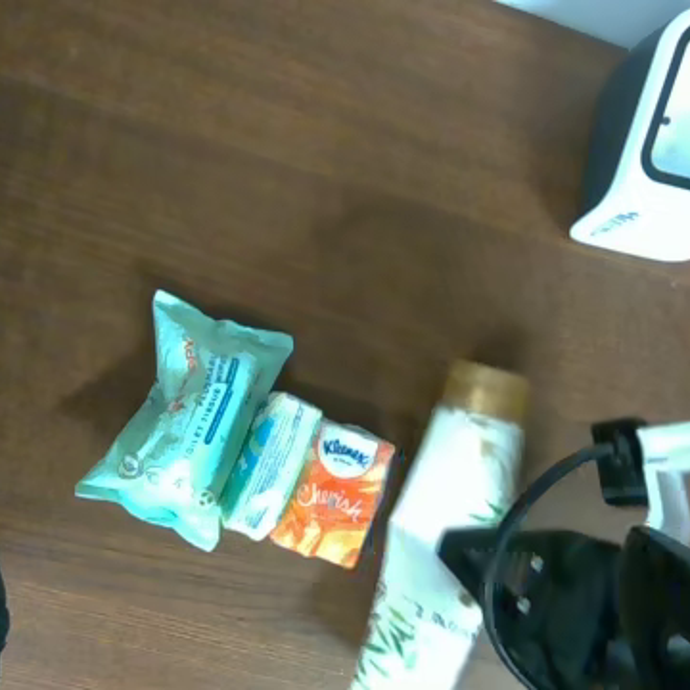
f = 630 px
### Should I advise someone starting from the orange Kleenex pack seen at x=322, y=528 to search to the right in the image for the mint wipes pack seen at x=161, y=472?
No.

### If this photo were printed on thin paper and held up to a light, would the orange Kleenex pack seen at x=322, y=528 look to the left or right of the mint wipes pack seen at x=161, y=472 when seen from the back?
Left.

